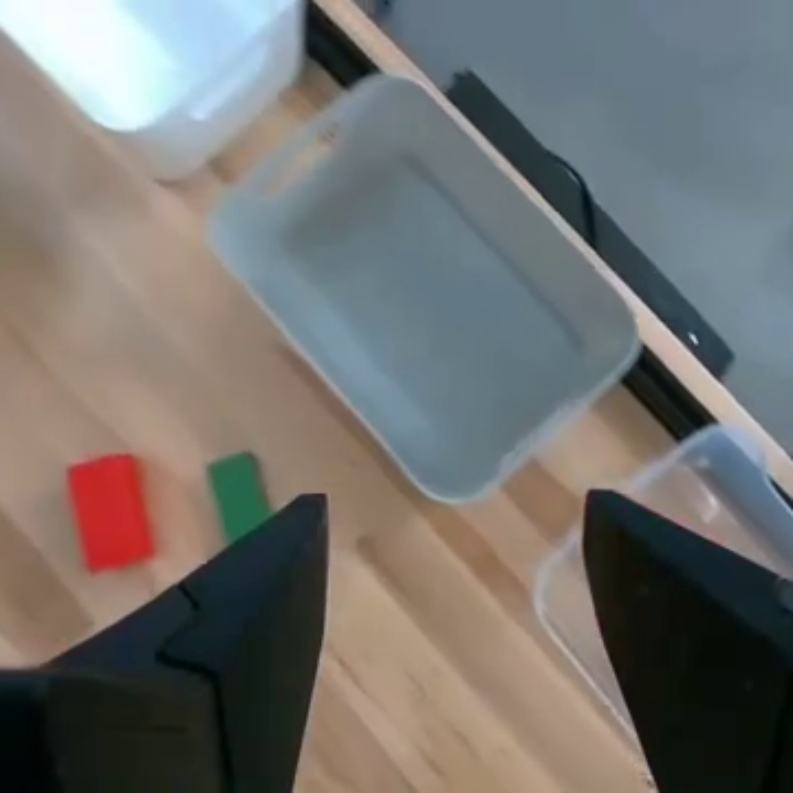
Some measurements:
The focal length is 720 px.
<question>To drag the green block at (x=239, y=487) away from the centre of the photo, which way should it be pulled, right or left?
Options: right | left</question>
<answer>left</answer>
<question>To keep the part of the white bin at (x=170, y=67) in the shot while discarding one half, left or right, which half goes?
Options: right | left</question>
<answer>right</answer>
<question>In the camera's view, shifting the gripper which way, right or left, would widen the sideways gap to the green block at (x=239, y=487)?
Options: right | left</question>
<answer>right</answer>
<question>Within the frame, could more equal-width items be lined up side by side to the right of the white bin at (x=170, y=67) than to its left?
Options: no | yes</question>
<answer>yes</answer>
